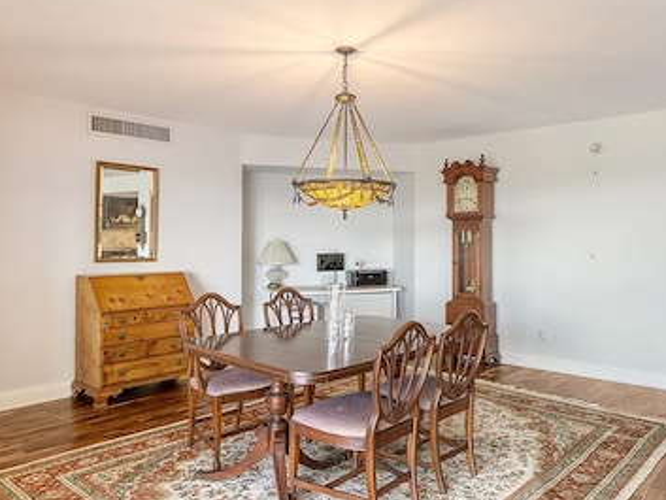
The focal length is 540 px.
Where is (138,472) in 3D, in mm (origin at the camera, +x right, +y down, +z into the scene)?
(-1063, 1217, 3038)

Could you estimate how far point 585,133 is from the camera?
5079 millimetres

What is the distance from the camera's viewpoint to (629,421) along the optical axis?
12.6 ft

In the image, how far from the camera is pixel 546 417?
3905 mm

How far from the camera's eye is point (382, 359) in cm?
239

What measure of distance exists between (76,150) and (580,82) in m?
3.99

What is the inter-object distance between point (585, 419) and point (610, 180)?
230 cm

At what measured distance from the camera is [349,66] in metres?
3.47

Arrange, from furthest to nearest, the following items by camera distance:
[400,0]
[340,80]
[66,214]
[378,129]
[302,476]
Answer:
[378,129], [66,214], [340,80], [302,476], [400,0]

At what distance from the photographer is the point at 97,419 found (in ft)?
13.0

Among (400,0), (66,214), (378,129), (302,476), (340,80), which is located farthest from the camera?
(378,129)

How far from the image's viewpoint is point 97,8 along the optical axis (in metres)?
2.63

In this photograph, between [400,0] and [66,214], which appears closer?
[400,0]

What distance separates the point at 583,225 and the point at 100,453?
447 centimetres

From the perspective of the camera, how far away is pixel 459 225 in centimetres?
575

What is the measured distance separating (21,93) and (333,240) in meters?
3.72

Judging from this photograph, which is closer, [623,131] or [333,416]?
[333,416]

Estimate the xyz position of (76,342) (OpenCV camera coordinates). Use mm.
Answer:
(-2125, 761, 4570)

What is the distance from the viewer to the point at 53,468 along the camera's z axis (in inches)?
122

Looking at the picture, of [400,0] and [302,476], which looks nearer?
[400,0]

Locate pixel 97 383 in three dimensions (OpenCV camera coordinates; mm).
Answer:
(-1822, 1031, 4271)

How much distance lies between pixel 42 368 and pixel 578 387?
4488mm

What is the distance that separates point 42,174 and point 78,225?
0.49m
